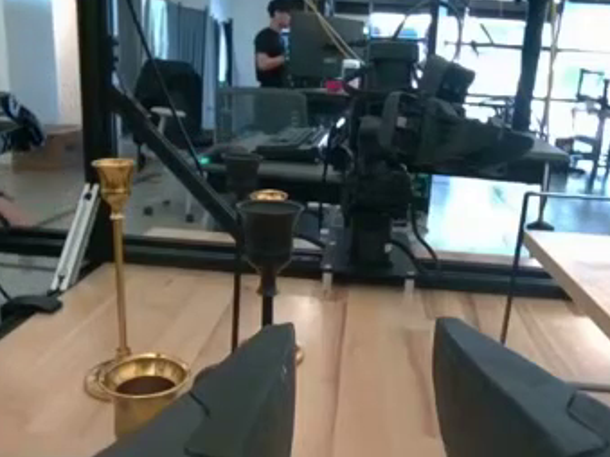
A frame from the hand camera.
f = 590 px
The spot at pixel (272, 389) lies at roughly 7.4 centimetres from the camera.
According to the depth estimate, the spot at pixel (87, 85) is 74.2 centimetres from the camera.
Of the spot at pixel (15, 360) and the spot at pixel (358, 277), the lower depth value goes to the spot at pixel (15, 360).
